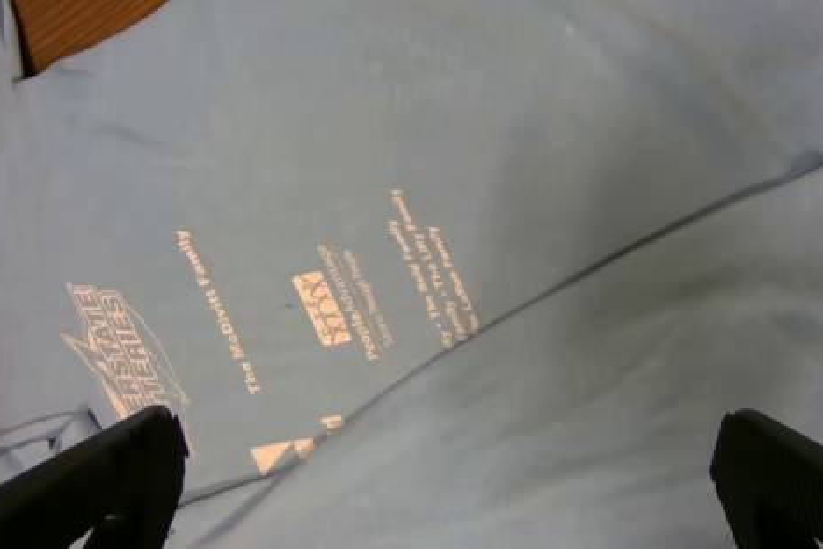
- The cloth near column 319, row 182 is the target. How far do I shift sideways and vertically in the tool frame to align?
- Move the gripper 0.066m left and 0.025m down.
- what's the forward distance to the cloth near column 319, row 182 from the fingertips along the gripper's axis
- Something like 0.197m.
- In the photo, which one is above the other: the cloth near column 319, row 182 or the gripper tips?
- In the photo, the cloth near column 319, row 182 is above the gripper tips.
